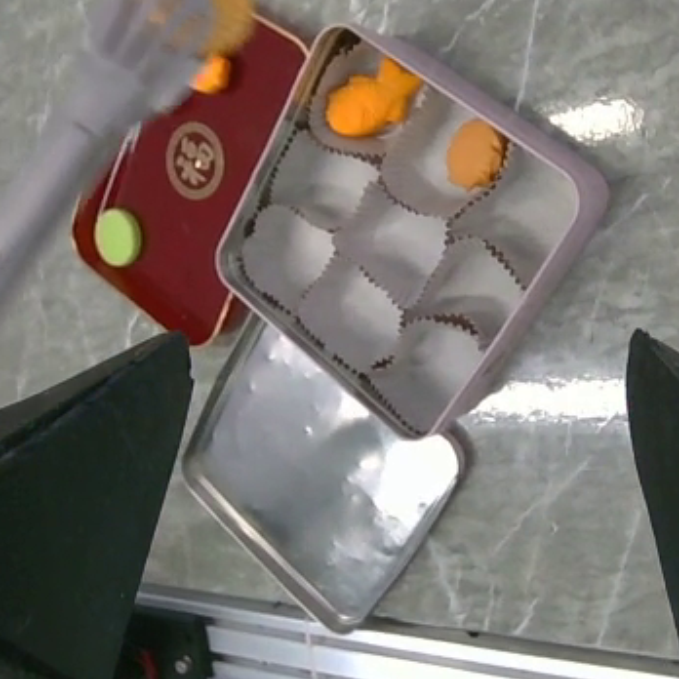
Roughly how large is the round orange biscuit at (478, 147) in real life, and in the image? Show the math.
Physical size ≈ 3.8 cm
Edges: (460, 186), (490, 125)
Apparent size = √((490 − 460)² + (186 − 125)²) = 68 px
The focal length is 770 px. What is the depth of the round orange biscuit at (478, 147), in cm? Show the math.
Distance from the camera = focal length × physical size / apparent size = 770 × 3.8 / 68 = 43.0 cm
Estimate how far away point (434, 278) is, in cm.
44.3
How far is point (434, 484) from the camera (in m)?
0.497
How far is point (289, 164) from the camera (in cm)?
48.0
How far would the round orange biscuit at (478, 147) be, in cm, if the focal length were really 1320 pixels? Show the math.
Distance from the camera = focal length × physical size / apparent size = 1320 × 3.8 / 68 = 73.8 cm
